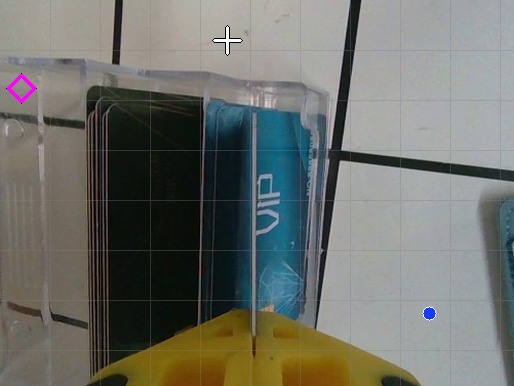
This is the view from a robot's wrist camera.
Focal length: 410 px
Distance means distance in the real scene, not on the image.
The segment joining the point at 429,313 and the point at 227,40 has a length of 0.134m.
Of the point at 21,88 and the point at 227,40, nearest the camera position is the point at 227,40.
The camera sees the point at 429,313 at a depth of 0.159m.
